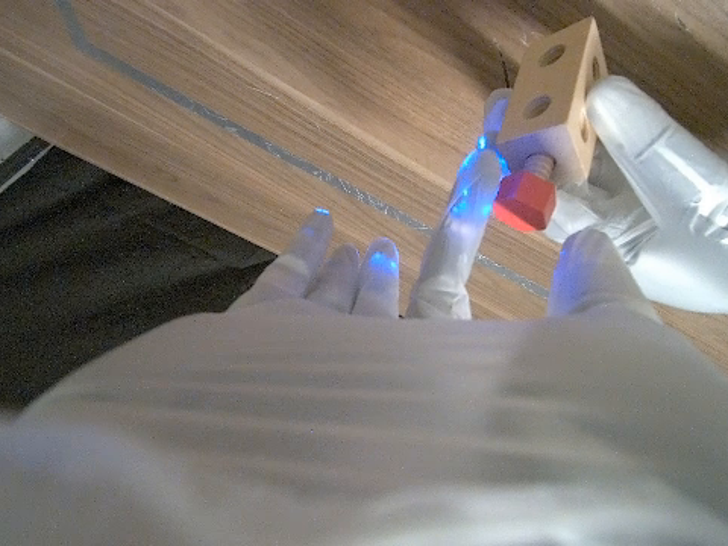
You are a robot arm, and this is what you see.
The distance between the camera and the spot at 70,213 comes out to 0.575 m.
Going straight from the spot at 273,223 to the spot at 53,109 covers 0.308 m.
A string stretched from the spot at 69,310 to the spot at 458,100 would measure 0.596 m.
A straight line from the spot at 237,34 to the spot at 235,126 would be 0.105 m long.
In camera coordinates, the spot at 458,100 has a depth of 0.268 m.
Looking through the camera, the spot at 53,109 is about 0.497 m away.
